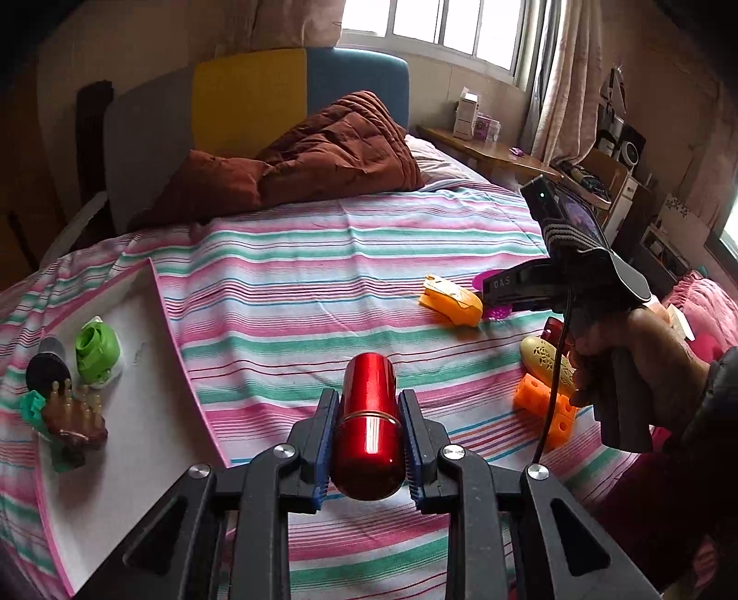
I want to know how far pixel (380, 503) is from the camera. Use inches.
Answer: 5.9 inches
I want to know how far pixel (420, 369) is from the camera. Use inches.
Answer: 9.1 inches
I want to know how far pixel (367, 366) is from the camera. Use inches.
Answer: 5.0 inches
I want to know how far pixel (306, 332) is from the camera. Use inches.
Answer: 9.6 inches
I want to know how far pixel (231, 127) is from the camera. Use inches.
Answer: 25.9 inches
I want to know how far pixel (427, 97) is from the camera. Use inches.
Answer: 39.5 inches
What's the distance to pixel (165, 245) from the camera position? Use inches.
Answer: 12.4 inches
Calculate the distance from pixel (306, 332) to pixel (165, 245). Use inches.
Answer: 10.6 inches
